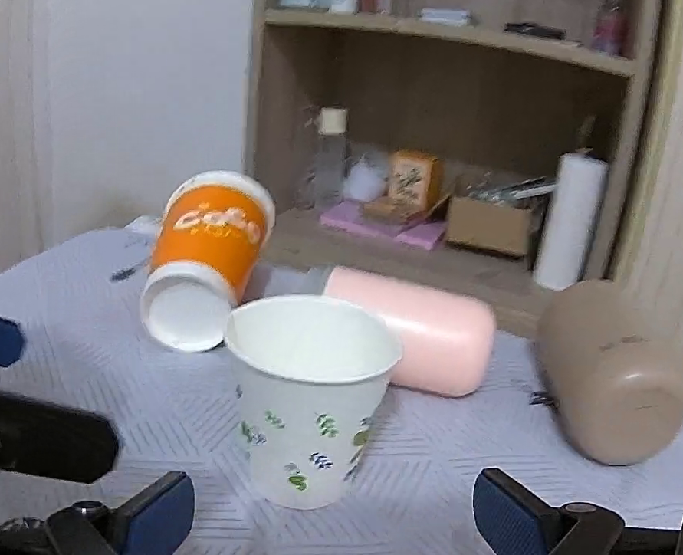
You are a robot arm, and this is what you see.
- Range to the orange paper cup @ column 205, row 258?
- 356 mm
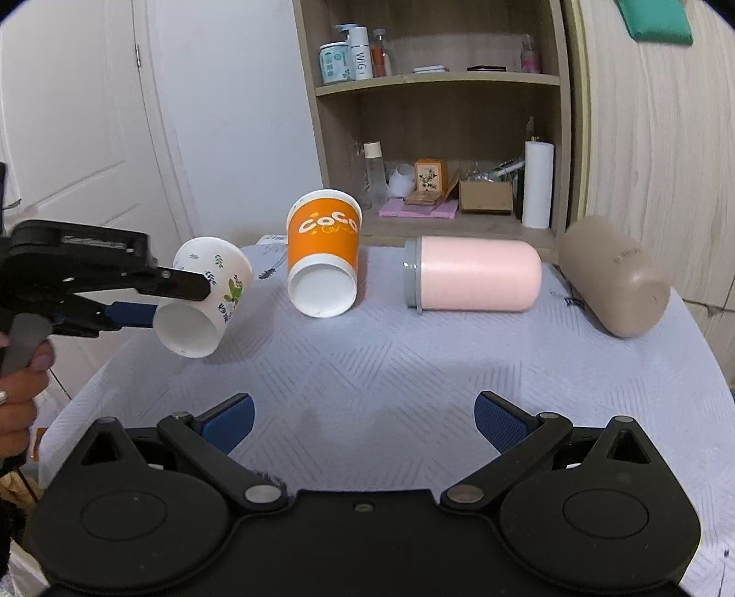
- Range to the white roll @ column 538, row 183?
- 579 mm
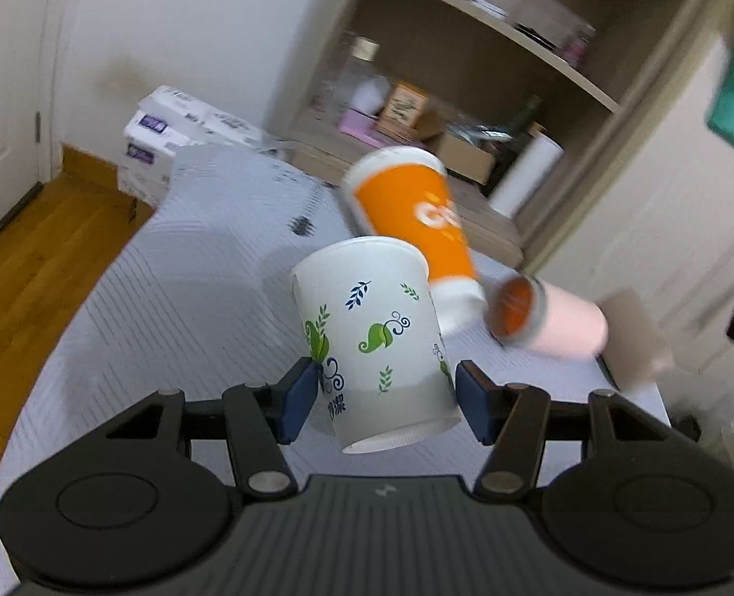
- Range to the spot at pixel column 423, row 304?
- 156 mm
